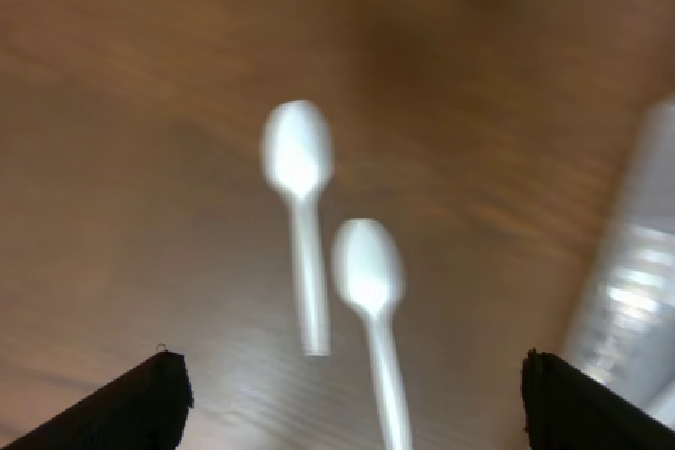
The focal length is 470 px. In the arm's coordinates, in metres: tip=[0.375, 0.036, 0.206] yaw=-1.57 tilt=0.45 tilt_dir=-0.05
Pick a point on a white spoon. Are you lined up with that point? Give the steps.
White spoon: pixel (367, 264)
Where the gripper would land: (339, 260)
Gap right in the picture ≈ 0.019 m
Gap up in the picture ≈ -0.002 m
Picture right, in the arm's axes = (cos(yaw), sin(yaw)) = (cos(-1.57), sin(-1.57)) = (0.001, -1.000)
Picture up, in the arm's axes = (-sin(yaw), cos(yaw)) = (1.000, 0.001)
Move = gap right · picture right + gap up · picture up = 0.019 · (0.001, -1.000) + (-0.002) · (1.000, 0.001) = (-0.002, -0.019) m
Target = tip + move = (0.375, 0.036) + (-0.002, -0.019) = (0.373, 0.017) m
Length of the move = √((-0.002)² + (-0.019)²) = 0.019 m
Lined up (within 0.02 m)? 0.019 < 0.02, so yes
